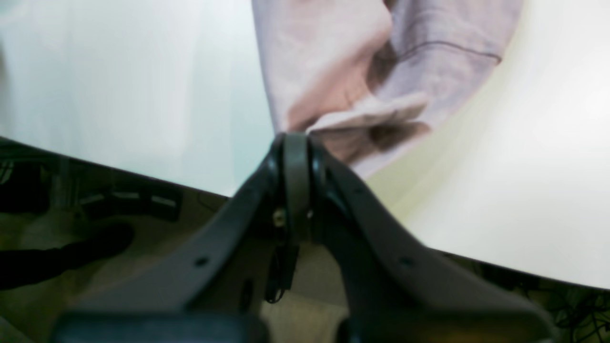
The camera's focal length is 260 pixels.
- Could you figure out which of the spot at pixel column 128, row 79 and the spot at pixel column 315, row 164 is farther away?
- The farther one is the spot at pixel column 128, row 79.
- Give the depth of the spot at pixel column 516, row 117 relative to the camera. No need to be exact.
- Somewhere near 17 cm.
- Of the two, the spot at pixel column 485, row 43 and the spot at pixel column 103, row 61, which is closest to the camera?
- The spot at pixel column 485, row 43 is closest.
